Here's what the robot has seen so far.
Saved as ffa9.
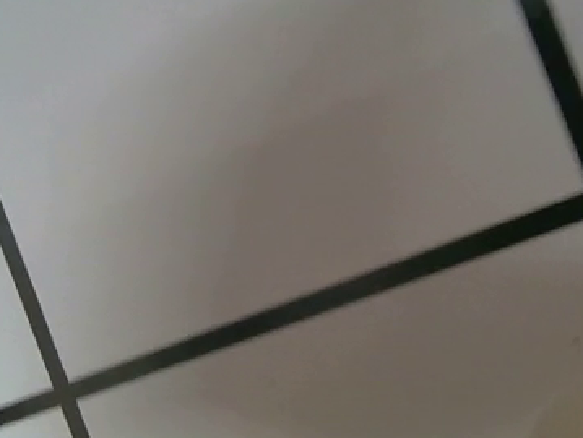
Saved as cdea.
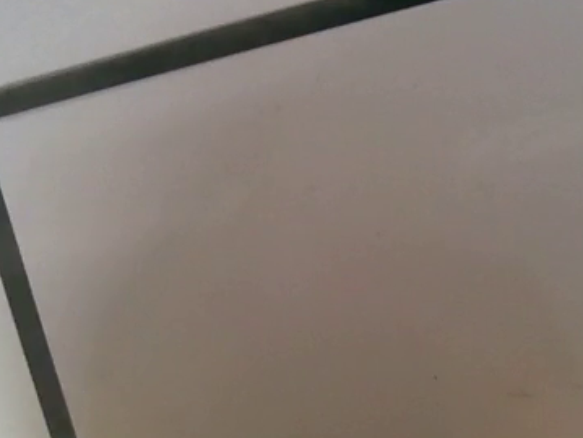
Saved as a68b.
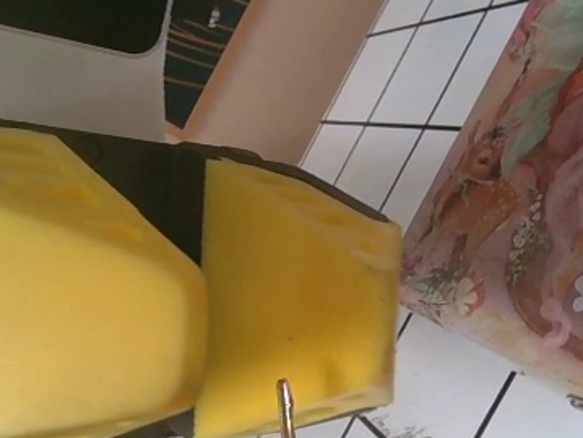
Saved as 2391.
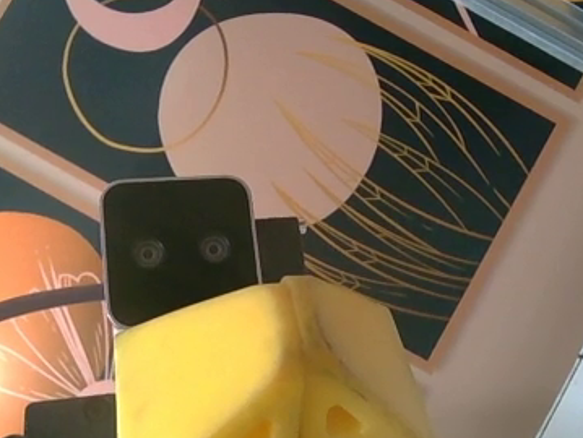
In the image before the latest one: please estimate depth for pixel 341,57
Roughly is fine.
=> 725 mm.
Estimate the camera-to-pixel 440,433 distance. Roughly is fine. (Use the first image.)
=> 98 mm.
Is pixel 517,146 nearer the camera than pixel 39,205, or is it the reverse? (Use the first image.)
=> Pixel 517,146.
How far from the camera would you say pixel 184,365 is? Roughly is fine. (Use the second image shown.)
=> 89 mm.
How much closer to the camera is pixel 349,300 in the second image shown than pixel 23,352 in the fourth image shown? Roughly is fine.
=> 606 mm.
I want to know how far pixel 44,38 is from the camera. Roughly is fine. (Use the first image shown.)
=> 119 mm.
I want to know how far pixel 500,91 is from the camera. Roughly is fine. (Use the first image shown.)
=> 95 mm.
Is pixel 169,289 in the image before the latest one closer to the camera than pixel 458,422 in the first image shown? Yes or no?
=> Yes.
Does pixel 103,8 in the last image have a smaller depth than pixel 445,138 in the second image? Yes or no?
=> No.
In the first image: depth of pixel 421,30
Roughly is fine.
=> 98 mm.
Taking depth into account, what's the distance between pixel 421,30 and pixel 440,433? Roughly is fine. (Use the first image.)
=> 62 mm.
